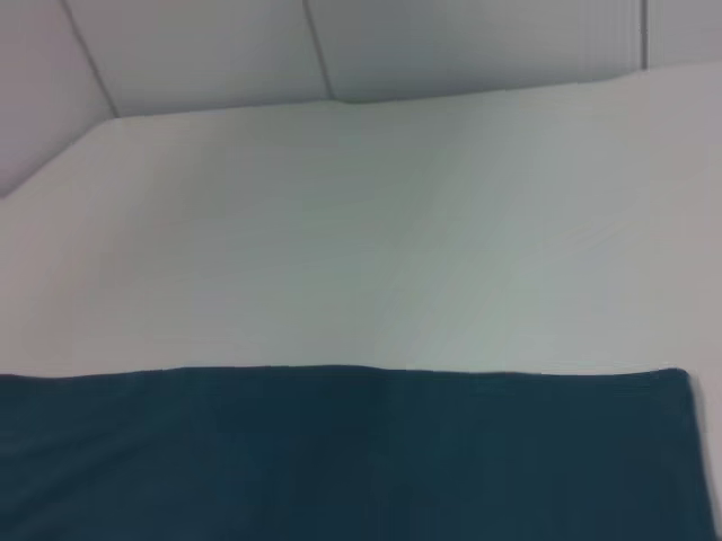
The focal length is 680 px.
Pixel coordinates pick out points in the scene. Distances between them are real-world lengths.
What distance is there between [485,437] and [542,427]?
0.034m

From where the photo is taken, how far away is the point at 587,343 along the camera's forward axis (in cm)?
45.6

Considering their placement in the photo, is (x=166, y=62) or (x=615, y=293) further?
(x=166, y=62)

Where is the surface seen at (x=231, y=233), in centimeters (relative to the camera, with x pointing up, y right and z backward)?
(3.8, -13.6, -68.2)

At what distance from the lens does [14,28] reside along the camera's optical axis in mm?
889

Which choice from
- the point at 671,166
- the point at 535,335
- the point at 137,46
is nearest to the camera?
the point at 535,335

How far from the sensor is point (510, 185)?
2.067 feet

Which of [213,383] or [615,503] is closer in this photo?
[615,503]

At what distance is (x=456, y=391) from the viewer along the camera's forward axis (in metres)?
0.448

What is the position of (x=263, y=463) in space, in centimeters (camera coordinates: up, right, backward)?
(-12.2, -6.7, -43.7)

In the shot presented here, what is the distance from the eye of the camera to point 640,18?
2.284ft

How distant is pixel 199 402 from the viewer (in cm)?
49.5

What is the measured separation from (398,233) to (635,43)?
1.109ft

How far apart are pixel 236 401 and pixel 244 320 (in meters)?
0.093

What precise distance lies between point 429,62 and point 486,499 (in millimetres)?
562

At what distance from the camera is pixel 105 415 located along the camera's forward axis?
1.668 feet

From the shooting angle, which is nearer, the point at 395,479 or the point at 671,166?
the point at 395,479

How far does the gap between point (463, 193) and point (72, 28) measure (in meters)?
0.603

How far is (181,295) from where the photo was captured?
0.616 metres

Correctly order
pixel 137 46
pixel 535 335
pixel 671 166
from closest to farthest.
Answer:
pixel 535 335 → pixel 671 166 → pixel 137 46

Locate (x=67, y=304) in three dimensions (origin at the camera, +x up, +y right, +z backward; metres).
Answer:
(-0.031, -0.287, -0.657)

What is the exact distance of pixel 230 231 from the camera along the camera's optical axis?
686 mm

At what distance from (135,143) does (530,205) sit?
1.895ft
